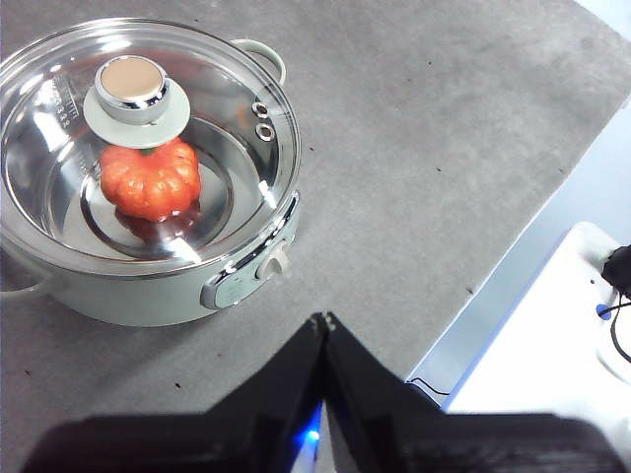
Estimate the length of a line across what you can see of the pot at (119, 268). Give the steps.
Real span ≈ 26.6 cm
Edges: (149, 19), (151, 325)
Apparent span = √((151 - 149)² + (325 - 19)²) = 306 px
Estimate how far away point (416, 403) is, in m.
0.08
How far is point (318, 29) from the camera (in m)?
0.64
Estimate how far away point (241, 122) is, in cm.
42.9
